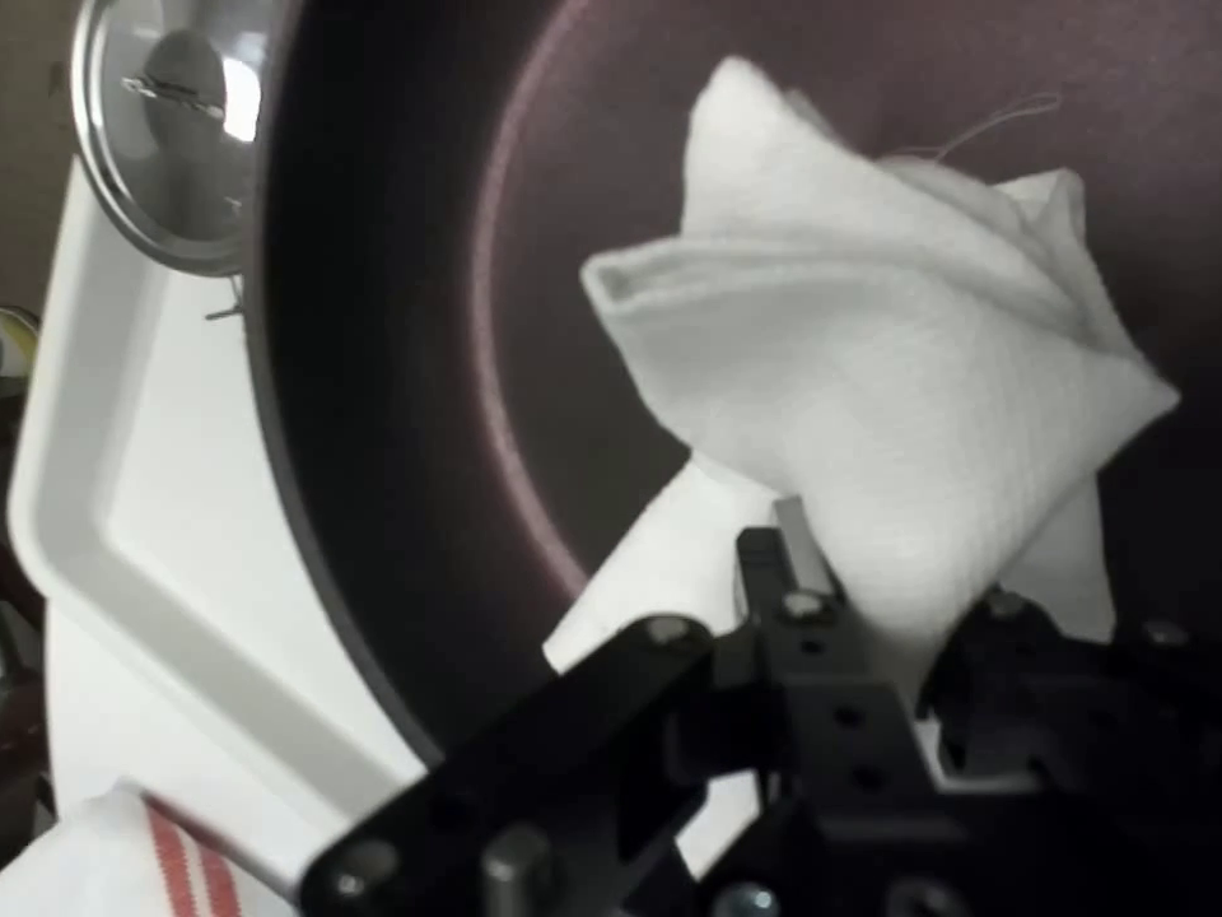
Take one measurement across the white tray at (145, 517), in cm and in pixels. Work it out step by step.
True size ≈ 20.2 cm
Edge pixels: (56, 249), (270, 788)
Apparent size = sqrt((270 - 56)^2 + (788 - 249)^2) = 580 px
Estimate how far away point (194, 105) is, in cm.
26.6
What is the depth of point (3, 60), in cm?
153.8
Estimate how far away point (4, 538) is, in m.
1.80
